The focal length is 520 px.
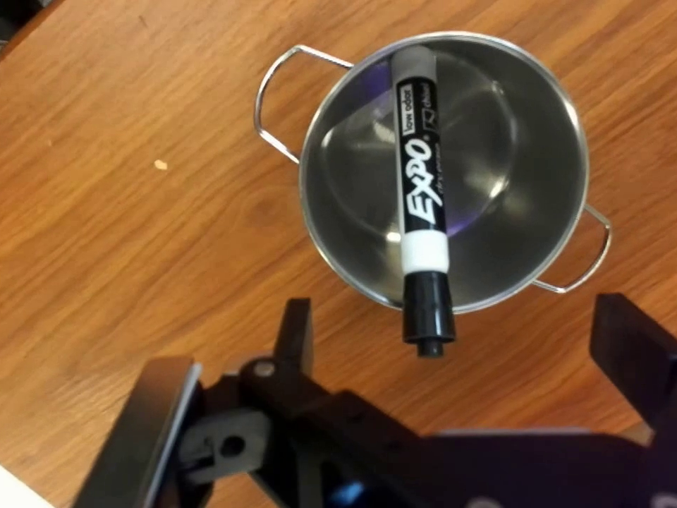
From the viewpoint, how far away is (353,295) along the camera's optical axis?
10.60 inches

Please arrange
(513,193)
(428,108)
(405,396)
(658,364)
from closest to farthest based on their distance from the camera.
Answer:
(658,364), (428,108), (513,193), (405,396)

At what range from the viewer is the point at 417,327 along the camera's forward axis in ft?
0.599

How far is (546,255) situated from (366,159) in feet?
0.308

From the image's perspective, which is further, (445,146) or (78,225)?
(78,225)

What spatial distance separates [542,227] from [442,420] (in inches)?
5.75

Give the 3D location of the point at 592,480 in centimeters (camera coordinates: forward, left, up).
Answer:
(8.5, -4.3, -3.8)

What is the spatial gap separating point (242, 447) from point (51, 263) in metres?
0.197

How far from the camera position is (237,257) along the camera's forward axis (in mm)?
263

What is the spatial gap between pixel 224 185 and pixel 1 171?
102 millimetres

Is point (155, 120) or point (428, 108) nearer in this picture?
point (428, 108)

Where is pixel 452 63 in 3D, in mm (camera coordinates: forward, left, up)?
(210, -47, 78)

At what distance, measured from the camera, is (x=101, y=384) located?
28.9cm

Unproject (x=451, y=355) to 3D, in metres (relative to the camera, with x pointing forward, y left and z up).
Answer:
(0.280, -0.062, -0.056)

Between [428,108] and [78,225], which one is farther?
[78,225]

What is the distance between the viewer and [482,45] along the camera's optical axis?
0.523 feet

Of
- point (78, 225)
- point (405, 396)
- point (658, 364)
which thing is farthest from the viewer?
point (405, 396)

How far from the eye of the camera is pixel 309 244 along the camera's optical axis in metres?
0.260

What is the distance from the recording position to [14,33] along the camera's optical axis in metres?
0.243

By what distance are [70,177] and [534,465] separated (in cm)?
23.8

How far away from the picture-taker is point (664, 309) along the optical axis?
0.268 meters

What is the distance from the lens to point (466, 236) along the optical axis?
23.4cm

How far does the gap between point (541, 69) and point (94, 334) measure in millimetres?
246
